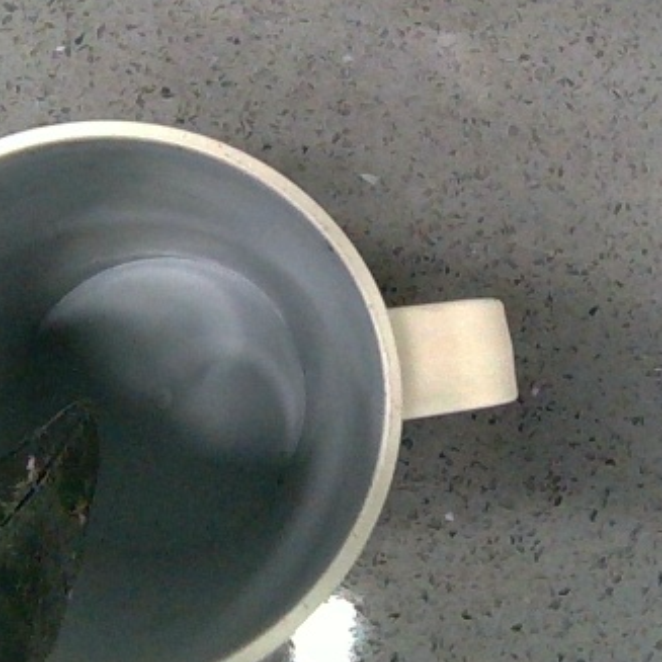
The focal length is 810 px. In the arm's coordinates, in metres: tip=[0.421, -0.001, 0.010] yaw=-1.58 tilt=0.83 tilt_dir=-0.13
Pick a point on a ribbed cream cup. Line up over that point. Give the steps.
Ribbed cream cup: at (106, 333)
Spot straight below the gripper: (389, 430)
Gap right in the image ≈ -0.055 m
Gap up in the image ≈ 0.028 m
Image right, in the arm's axes = (cos(yaw), sin(yaw)) = (cos(-1.58), sin(-1.58)) = (-0.009, -1.000)
Image up, in the arm's axes = (-sin(yaw), cos(yaw)) = (1.000, -0.009)
Move = gap right * image right + gap up * image up = -0.055 * (-0.009, -1.000) + 0.028 * (1.000, -0.009) = (0.028, 0.055) m
Goal = tip + move = (0.421, -0.001) + (0.028, 0.055) = (0.449, 0.054) m
Distance to move = sqrt(0.028^2 + 0.055^2) = 0.062 m
Lined up before moving (within 0.02 m)? 0.062 >= 0.02, so no
